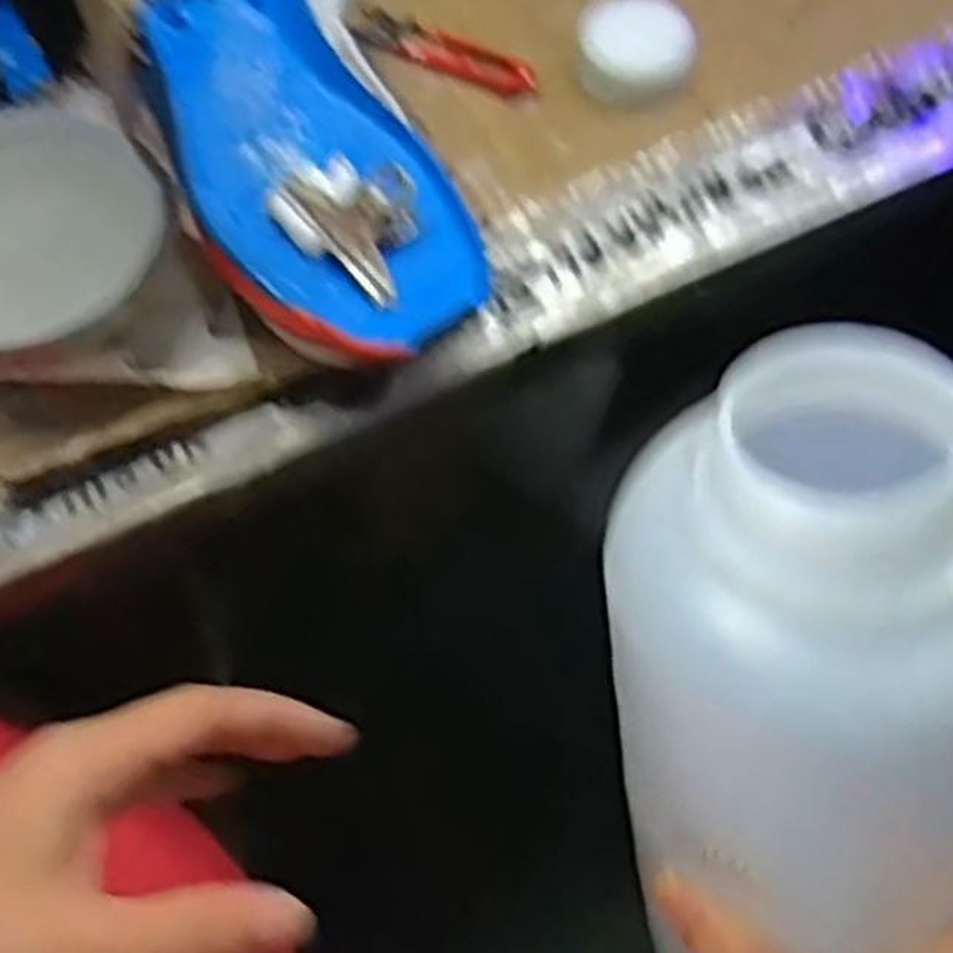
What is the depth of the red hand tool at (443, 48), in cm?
53.0
